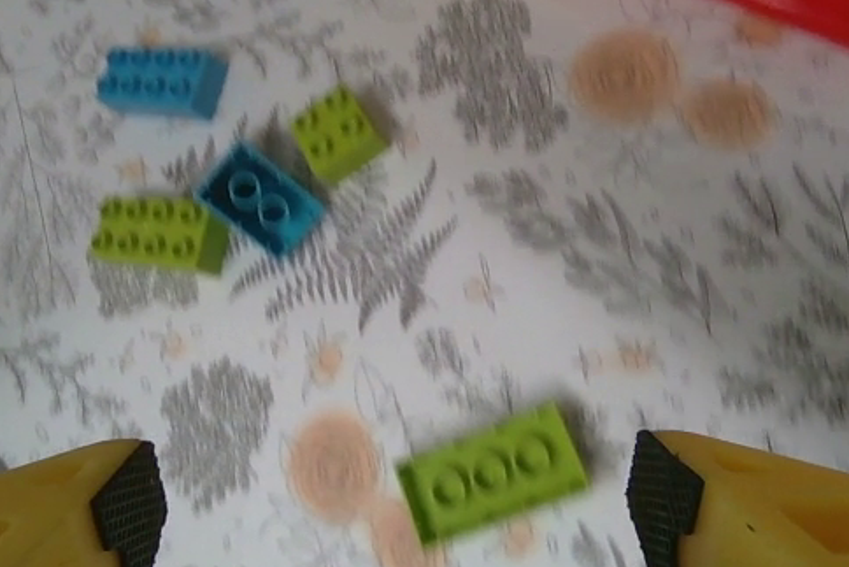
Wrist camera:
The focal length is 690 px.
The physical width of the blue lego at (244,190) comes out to 3.1 cm.
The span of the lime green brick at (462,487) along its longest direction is 6.3 cm.
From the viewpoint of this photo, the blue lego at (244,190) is 29.8 cm away.
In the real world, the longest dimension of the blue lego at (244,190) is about 4.8 cm.
